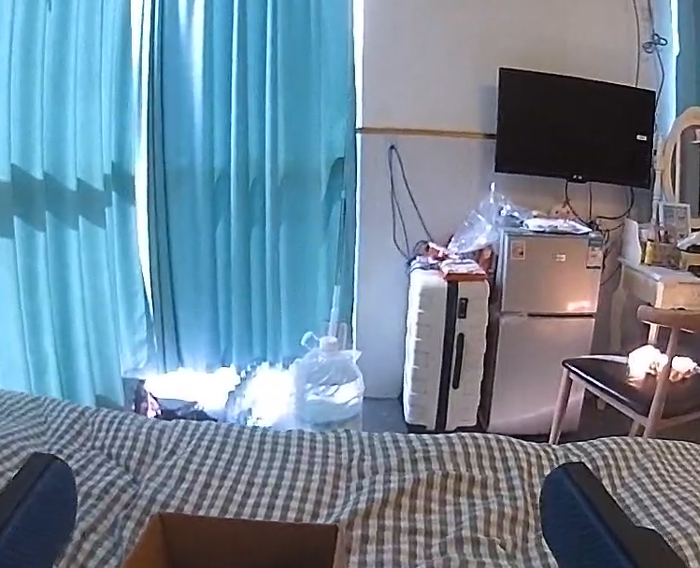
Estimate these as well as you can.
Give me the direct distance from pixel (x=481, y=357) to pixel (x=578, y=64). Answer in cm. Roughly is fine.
Approximately 132 cm.
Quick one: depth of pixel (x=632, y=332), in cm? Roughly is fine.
I'd say 226 cm.
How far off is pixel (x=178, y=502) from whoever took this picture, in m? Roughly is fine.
0.66 m or so.
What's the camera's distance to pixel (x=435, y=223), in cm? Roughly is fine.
240 cm or so.
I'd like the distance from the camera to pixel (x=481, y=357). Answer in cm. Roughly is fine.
The camera is 209 cm from pixel (x=481, y=357).
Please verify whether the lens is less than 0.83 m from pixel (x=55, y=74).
Nope.
